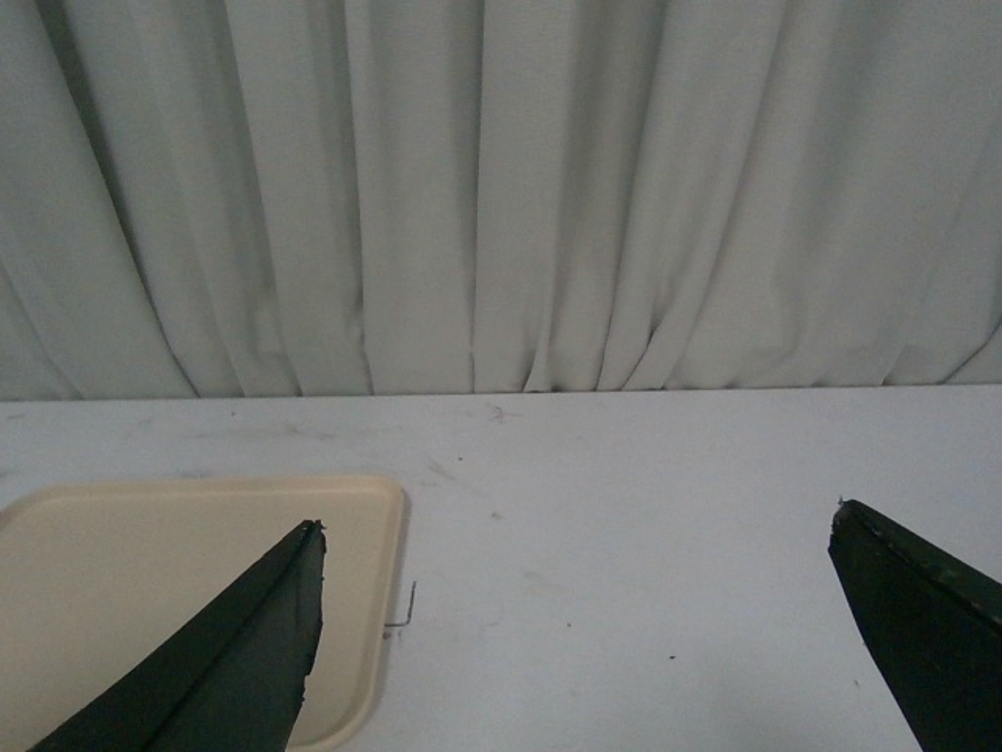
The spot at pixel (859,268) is 140 mm above the tabletop.
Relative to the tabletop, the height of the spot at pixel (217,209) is 202 mm.
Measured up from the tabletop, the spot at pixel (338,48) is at 314 mm.
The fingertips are 261 mm off the tabletop.
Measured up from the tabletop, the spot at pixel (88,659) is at 0 mm.
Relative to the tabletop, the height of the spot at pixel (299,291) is 127 mm.
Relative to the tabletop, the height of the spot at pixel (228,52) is 312 mm.
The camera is 332 mm above the tabletop.
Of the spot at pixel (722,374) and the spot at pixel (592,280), the spot at pixel (592,280) is higher.
